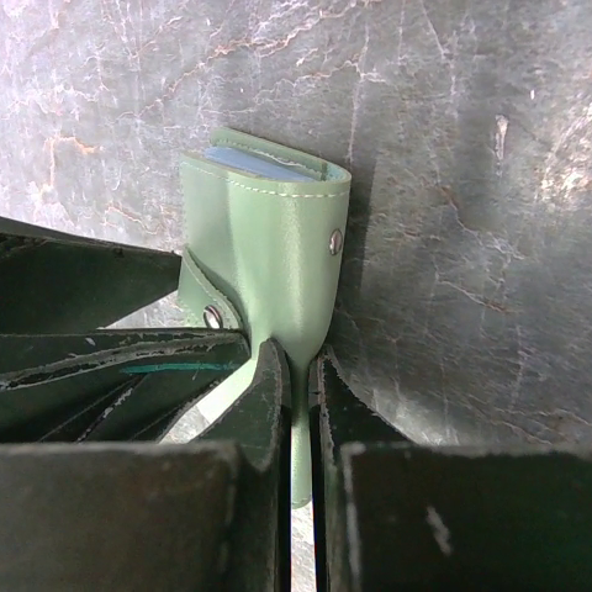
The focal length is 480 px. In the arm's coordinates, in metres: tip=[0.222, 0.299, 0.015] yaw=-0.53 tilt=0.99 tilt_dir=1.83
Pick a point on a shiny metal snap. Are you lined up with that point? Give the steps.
Shiny metal snap: pixel (211, 317)
Where the gripper would land if lowered straight down: (323, 347)
Error right in the picture ≈ -0.031 m
Error up in the picture ≈ 0.008 m
Picture right, in the arm's axes = (cos(yaw), sin(yaw)) = (cos(-0.53), sin(-0.53)) = (0.863, -0.506)
Picture up, in the arm's axes = (-sin(yaw), cos(yaw)) = (0.506, 0.863)
Move = error right × picture right + error up × picture up = -0.031 × (0.863, -0.506) + 0.008 × (0.506, 0.863) = (-0.023, 0.023) m
New position = tip + move = (0.222, 0.299) + (-0.023, 0.023) = (0.199, 0.322) m
Length of the move = √((-0.023)² + 0.023²) = 0.033 m
Lined up (within 0.02 m)? 0.033 ≥ 0.02, so no
